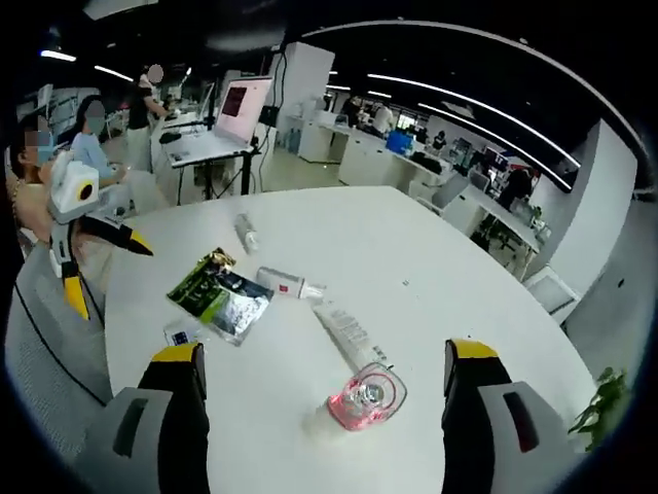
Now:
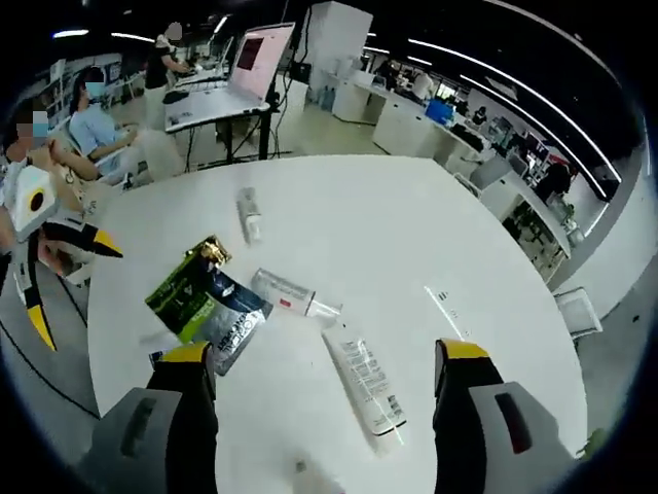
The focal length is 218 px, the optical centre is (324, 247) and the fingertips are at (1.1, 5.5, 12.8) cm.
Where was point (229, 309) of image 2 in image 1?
[240, 296]
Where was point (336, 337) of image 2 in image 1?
[325, 310]
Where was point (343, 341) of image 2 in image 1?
[331, 312]
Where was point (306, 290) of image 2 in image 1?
[298, 278]
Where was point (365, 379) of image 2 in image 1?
[351, 335]
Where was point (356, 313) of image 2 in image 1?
[337, 295]
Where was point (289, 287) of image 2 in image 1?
[285, 277]
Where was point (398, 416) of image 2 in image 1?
[385, 361]
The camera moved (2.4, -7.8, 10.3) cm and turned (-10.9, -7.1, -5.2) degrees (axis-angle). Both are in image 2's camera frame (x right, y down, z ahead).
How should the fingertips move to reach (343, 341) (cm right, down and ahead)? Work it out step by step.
Same point in image 1: (331, 312)
Lens distortion: too large to triangulate
Depth ≈ 26.2 cm
Right of the camera ≈ 2.4 cm
Down from the camera ≈ 12.1 cm
From the fingertips = (right, down, depth) - fingertips = (2.4, 12.1, 26.2) - (1.1, 5.5, 12.8) = (1.3, 6.6, 13.4) cm
Between the fingers? no
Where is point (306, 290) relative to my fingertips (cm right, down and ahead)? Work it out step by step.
Same point in image 1: (298, 278)
Lens distortion: small
Corrected for the turn = (298, 278) rotated by (10.9, 7.1, 5.2) degrees = (324, 235)
Parallax in y = 235 - 290 = -55 px
Pixels from centre = 235 - 247 = -12 px
Depth = (focal length * move down - pixels from centre * move ahead) / parallax = (218 * (-7.8) - (-12) * 10.3) / (-55) = (-1700.4 - (-123.6)) / (-55) = -1576.8 / (-55) = 28.7 cm
Right of the camera = (x - centre x) * depth / focal length = (306 - 324) * 28.7 / 218 = -2.4 cm
Down from the camera = (y - centre y) * depth / focal length = (290 - 247) * 28.7 / 218 = 5.7 cm
From the fingertips = (right, down, depth) - fingertips = (-2.4, 5.7, 28.7) - (1.1, 5.5, 12.8) = (-3.5, 0.2, 15.9) cm
Between the fingers? no
